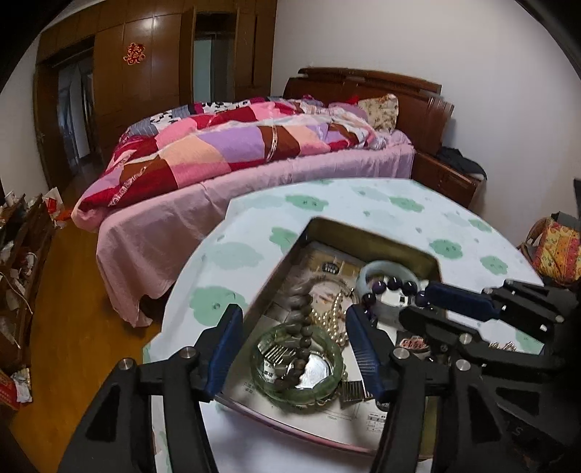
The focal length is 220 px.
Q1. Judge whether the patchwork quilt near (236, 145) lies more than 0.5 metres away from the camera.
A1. Yes.

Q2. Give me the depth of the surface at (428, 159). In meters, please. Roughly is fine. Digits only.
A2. 1.33

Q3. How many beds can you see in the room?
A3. One bed

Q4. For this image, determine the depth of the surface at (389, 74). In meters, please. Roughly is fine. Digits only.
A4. 1.45

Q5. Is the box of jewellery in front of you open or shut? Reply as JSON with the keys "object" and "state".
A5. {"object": "jewellery box", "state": "open"}

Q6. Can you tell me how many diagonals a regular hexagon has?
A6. A regular hexagon has nine diagonals.

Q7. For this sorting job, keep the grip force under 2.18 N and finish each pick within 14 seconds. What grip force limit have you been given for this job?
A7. My grip force must stay under 2.18 N.

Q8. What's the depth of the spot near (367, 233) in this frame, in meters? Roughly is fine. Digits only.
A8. 0.23

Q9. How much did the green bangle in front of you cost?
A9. Can't tell from the photo

